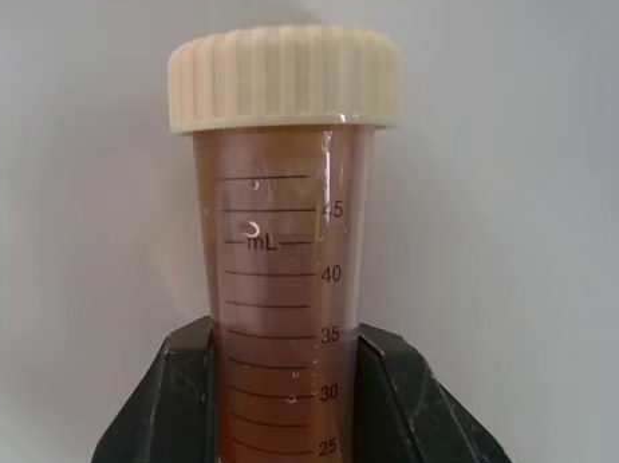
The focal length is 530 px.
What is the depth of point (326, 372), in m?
0.079
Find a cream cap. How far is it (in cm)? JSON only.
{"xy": [311, 74], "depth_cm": 6.6}
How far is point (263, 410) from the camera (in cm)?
8.1
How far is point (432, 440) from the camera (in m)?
0.065
